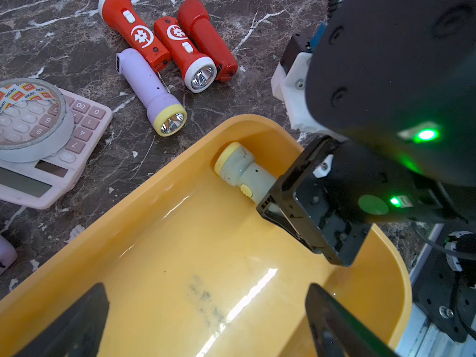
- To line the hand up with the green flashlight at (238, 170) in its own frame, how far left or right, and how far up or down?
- 1.4 inches to the right and 0.8 inches down
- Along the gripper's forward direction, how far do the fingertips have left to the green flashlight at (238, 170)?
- 6.2 inches
